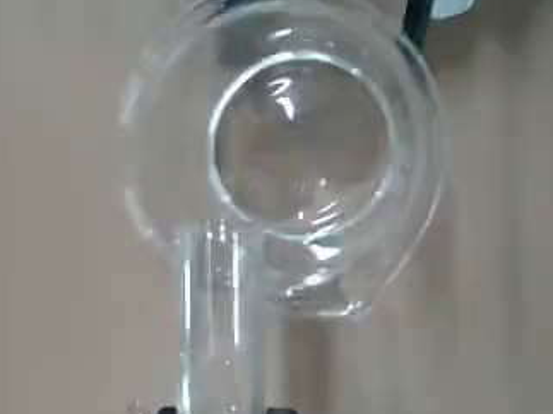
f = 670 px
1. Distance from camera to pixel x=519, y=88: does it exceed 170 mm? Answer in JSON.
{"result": true}
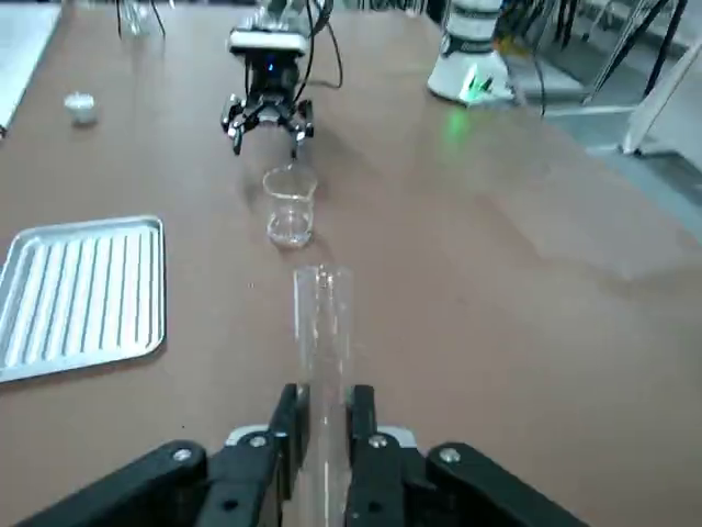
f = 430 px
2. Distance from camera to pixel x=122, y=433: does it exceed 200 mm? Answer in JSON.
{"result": true}
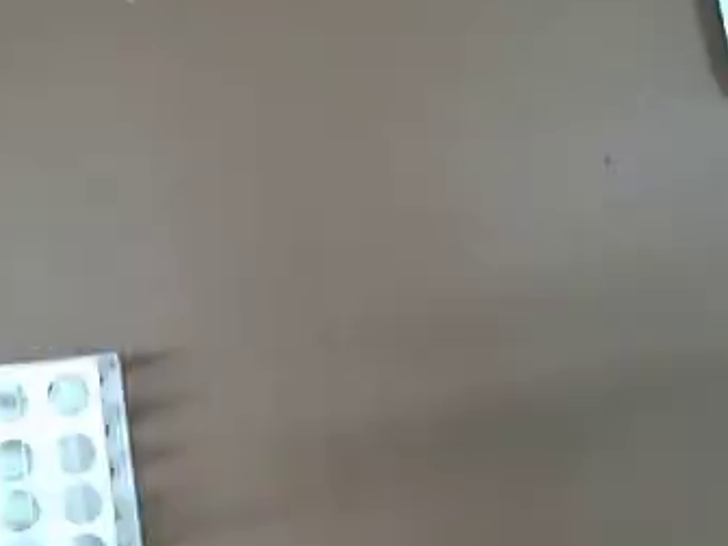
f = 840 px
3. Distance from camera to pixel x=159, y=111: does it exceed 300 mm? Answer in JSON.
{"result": true}
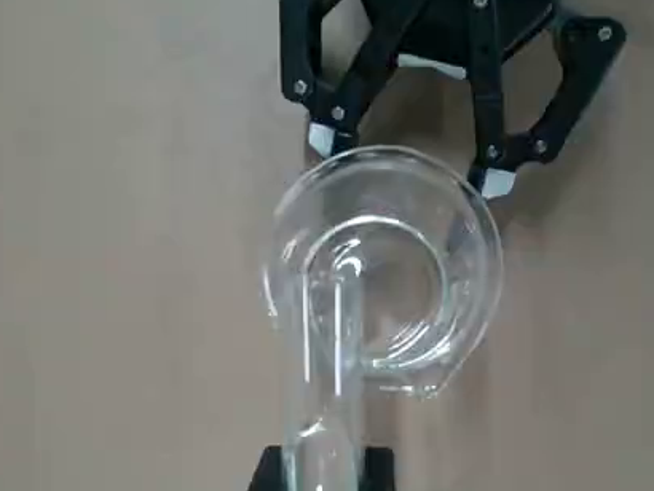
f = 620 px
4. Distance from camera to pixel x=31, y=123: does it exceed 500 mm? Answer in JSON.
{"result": false}
